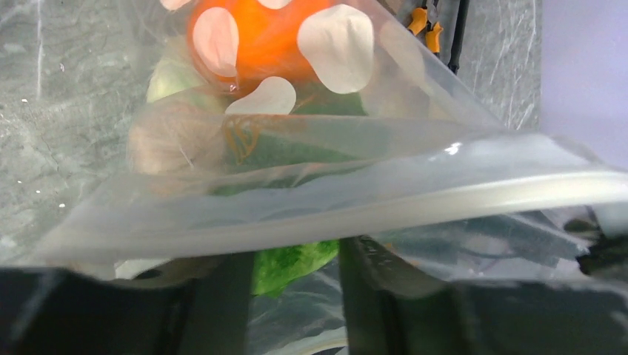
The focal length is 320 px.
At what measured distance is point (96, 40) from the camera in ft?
0.691

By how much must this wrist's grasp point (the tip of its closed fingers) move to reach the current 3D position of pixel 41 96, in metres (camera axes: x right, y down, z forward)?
(-0.164, -0.070, 0.049)

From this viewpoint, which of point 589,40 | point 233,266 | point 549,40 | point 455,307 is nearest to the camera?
point 455,307

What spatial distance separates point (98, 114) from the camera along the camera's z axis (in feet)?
0.707

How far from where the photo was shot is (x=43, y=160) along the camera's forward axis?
202 mm

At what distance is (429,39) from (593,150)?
434mm

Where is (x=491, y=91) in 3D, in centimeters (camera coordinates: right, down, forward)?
(28.3, -14.0, 50.3)

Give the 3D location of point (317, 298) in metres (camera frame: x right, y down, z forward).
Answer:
(0.004, 0.124, 0.334)

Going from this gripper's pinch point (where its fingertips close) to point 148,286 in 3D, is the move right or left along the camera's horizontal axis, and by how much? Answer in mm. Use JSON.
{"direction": "left", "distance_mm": 23}

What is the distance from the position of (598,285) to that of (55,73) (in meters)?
0.267

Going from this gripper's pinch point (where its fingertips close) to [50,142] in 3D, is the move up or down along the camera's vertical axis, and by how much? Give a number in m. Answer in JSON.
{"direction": "up", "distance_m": 0.041}

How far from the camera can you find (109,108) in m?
0.219

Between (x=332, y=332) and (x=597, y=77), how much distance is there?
0.615 meters

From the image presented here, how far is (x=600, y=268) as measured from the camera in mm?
60

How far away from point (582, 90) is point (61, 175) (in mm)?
758

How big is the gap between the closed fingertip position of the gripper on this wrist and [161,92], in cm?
15.5

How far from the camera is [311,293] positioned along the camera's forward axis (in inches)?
12.97

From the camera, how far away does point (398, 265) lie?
84mm

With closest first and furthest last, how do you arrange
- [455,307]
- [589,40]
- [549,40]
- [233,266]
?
[455,307] < [233,266] < [589,40] < [549,40]

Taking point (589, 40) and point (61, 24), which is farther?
point (589, 40)

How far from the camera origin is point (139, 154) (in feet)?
0.750

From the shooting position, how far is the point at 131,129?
228 millimetres

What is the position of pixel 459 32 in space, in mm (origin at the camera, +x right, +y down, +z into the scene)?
(193, -193, 417)

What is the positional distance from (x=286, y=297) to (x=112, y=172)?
192 mm

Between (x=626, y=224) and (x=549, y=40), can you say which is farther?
(x=549, y=40)

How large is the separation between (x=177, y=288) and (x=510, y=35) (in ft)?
2.061
